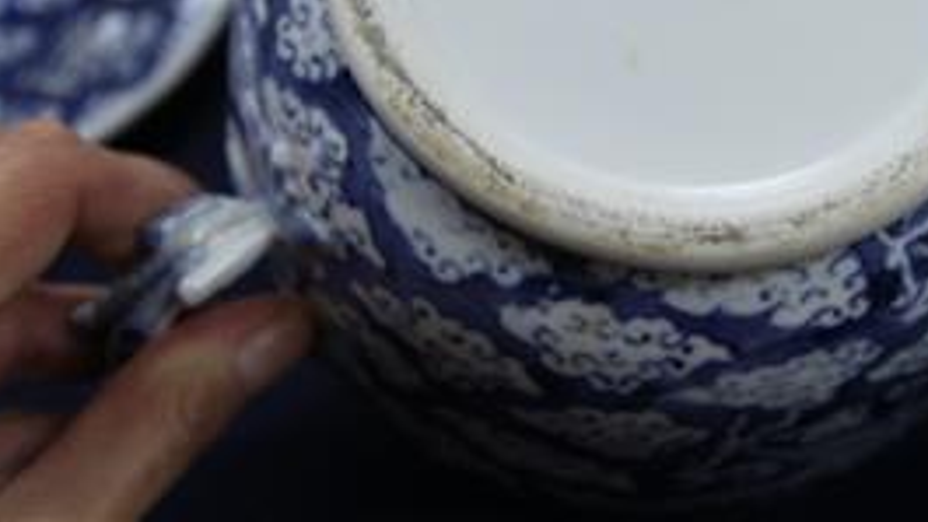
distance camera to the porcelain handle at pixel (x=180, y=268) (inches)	24.6
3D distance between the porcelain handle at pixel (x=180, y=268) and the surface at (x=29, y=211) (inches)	1.2
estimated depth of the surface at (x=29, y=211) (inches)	24.4
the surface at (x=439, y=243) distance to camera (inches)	23.2
